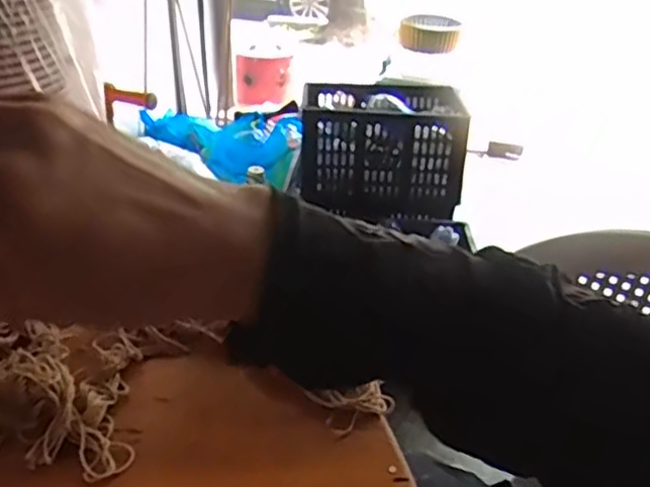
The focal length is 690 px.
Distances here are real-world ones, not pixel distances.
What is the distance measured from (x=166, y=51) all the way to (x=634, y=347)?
256.7 cm

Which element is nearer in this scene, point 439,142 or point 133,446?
point 133,446

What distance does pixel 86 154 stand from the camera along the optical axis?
0.201 metres

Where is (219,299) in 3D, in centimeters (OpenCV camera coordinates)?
(-3.6, 1.9, 23.6)

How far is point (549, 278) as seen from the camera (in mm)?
268

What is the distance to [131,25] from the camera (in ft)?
8.039

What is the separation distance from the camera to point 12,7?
547mm

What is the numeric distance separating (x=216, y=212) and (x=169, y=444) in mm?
333

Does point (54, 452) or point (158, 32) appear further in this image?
point (158, 32)

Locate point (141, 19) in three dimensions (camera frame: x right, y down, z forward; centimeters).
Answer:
(-63.8, -77.8, 243.3)

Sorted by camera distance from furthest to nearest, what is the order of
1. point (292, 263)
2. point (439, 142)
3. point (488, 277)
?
point (439, 142)
point (488, 277)
point (292, 263)

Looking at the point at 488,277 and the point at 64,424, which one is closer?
the point at 488,277

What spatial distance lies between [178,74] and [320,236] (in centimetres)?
262.5

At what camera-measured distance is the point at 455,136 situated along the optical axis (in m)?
1.737

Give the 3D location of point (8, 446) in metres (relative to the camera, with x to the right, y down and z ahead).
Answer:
(-0.225, 0.144, 0.503)

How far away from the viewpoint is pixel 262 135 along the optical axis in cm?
230.7

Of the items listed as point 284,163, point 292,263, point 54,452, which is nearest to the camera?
point 292,263

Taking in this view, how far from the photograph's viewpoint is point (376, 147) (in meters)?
1.775

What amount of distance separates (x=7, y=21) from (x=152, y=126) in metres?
2.033

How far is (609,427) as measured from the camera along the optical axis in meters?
0.270

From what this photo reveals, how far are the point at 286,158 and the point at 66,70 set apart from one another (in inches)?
62.81

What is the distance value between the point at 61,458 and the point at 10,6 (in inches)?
13.51

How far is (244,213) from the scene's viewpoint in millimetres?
233
